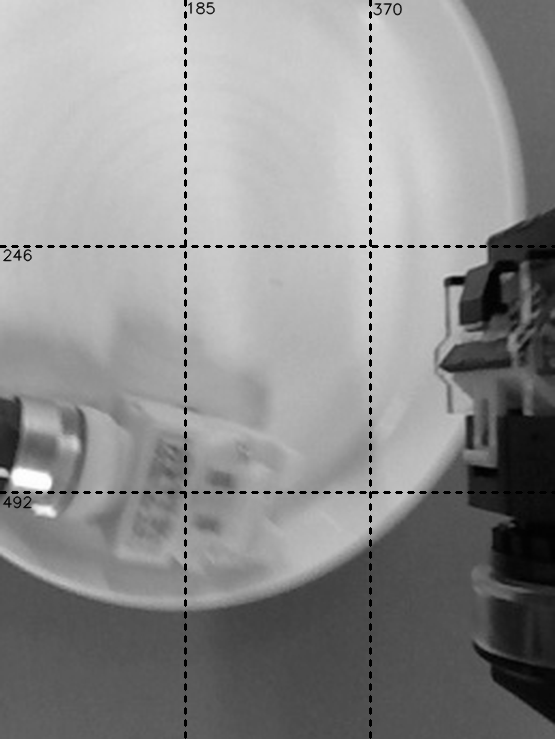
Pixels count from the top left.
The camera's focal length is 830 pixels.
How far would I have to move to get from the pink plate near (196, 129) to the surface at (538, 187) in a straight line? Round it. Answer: Roughly 0.12 metres.
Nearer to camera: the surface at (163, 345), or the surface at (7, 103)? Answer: The surface at (7, 103).
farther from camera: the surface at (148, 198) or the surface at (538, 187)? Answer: The surface at (538, 187).
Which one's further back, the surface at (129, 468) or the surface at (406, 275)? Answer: The surface at (406, 275).
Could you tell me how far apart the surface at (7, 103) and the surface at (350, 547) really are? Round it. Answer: Roughly 0.15 metres.
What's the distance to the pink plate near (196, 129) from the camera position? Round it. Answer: Roughly 0.22 metres.
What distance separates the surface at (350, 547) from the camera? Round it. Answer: Roughly 0.24 metres.
